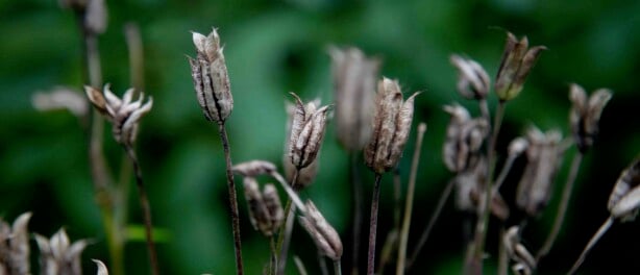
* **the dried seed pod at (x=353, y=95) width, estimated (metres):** 0.009
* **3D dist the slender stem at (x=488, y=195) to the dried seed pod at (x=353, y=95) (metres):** 0.042
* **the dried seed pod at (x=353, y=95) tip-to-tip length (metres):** 0.023
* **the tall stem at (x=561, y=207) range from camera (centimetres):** 28.6
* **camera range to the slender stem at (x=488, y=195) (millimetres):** 270
